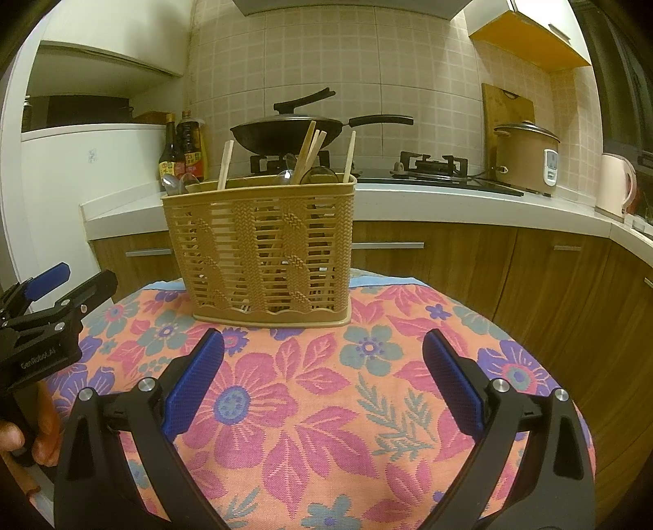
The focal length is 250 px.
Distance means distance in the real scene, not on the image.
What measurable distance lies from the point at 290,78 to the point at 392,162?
1.722 ft

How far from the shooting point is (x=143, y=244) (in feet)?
1.412

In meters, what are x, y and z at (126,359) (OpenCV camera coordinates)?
(-0.214, 0.101, 0.192)

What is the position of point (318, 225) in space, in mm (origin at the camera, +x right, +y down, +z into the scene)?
(-6, -33, 209)

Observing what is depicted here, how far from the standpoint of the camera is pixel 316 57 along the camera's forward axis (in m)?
0.720

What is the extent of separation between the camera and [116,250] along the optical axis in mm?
437

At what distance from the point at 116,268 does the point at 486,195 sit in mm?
841

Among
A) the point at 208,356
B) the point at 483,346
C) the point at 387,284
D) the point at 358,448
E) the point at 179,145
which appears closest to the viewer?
the point at 208,356

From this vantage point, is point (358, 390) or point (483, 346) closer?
point (358, 390)

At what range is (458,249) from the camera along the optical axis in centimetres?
42.6

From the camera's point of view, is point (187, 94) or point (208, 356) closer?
point (208, 356)

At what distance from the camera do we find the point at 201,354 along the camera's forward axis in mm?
83

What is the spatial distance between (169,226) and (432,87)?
3.408 ft

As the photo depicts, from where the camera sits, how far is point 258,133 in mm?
526

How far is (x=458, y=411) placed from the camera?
0.066 meters

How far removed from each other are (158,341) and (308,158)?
0.246m

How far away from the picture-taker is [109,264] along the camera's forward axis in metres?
0.456
